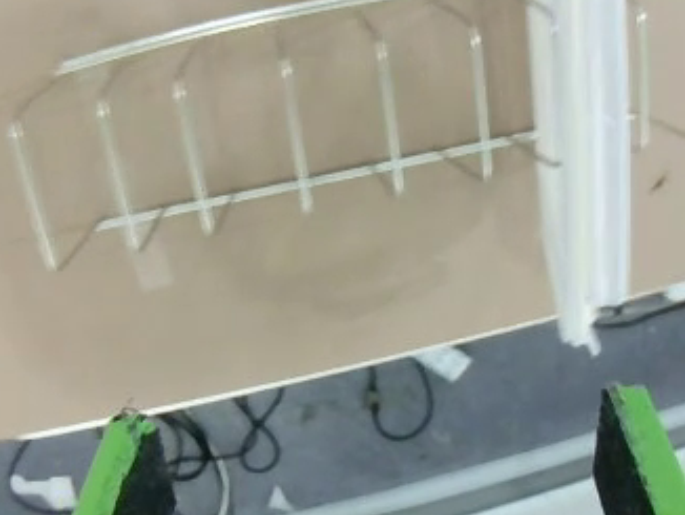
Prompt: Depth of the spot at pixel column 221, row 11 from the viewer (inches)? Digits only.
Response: 15.0

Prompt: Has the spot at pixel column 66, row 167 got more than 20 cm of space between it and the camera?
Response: yes

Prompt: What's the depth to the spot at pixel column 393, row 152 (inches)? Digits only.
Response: 16.1

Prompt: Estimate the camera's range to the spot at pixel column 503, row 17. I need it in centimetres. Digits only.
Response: 38.9

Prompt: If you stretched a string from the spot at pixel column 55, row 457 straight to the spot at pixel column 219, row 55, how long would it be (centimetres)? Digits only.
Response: 153.7

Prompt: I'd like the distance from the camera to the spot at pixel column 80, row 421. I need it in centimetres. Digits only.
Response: 46.2

